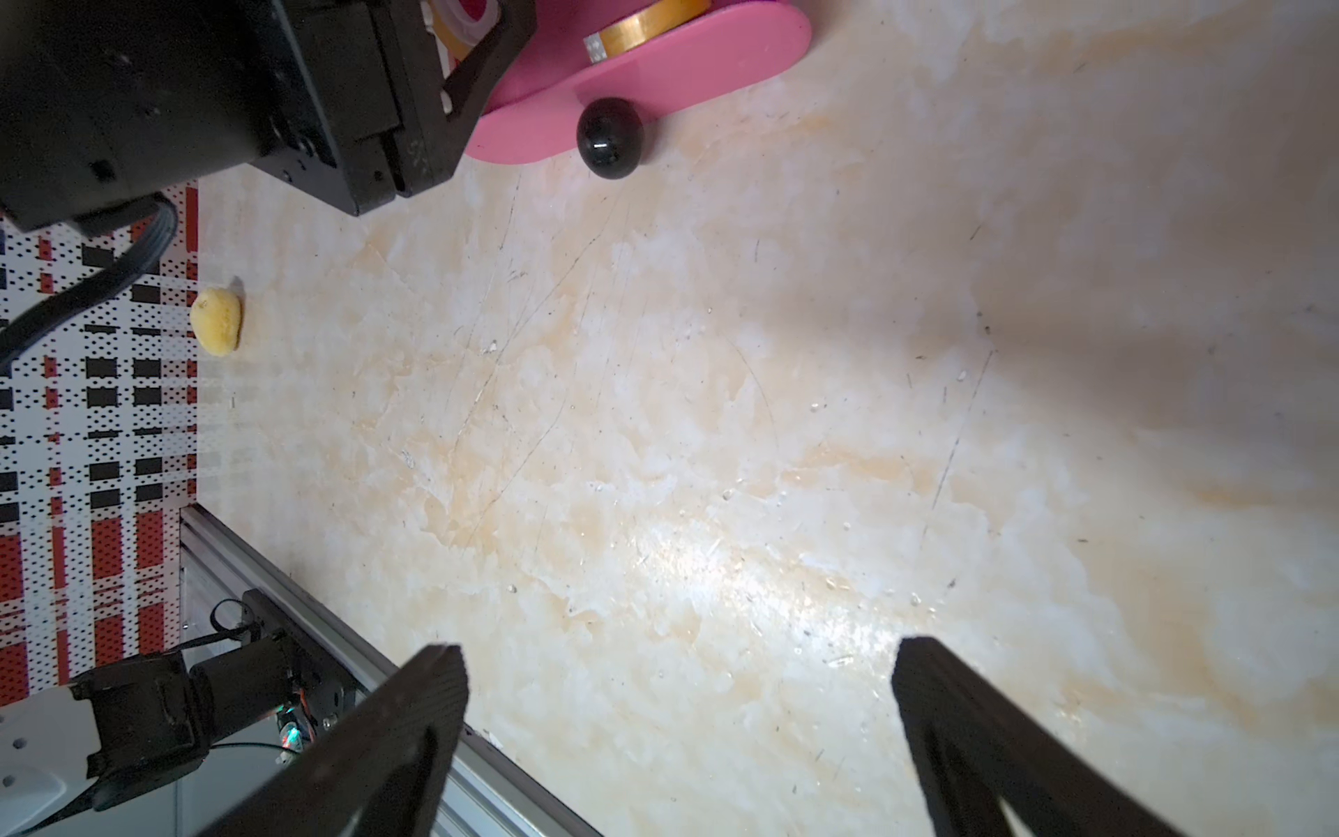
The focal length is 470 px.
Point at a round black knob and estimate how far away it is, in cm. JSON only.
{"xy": [611, 134], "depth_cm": 20.5}
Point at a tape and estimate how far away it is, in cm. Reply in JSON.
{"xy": [630, 39], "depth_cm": 17.5}
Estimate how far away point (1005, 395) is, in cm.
16.6
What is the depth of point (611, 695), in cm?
26.0
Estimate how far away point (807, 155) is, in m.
0.196
